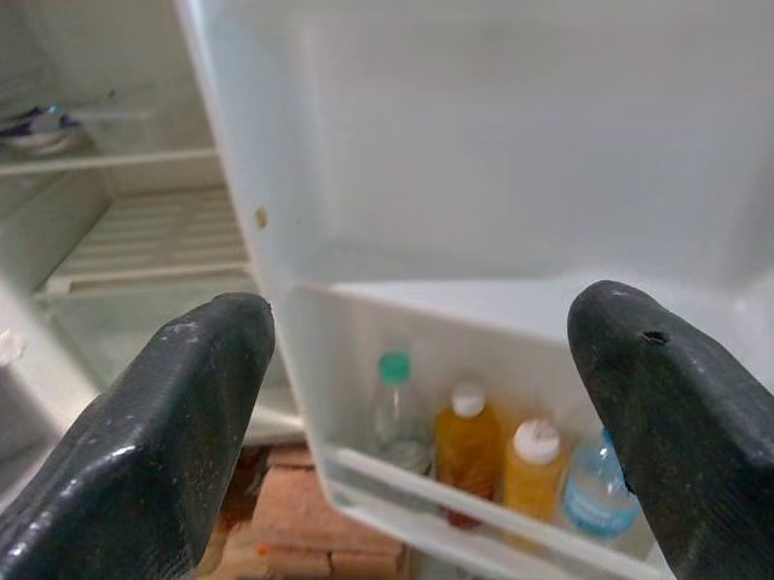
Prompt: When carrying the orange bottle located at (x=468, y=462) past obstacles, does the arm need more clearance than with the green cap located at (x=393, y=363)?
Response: yes

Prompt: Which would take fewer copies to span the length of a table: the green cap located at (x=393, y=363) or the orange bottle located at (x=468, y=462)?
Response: the orange bottle

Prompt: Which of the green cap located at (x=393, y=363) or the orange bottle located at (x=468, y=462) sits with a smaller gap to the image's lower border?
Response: the orange bottle

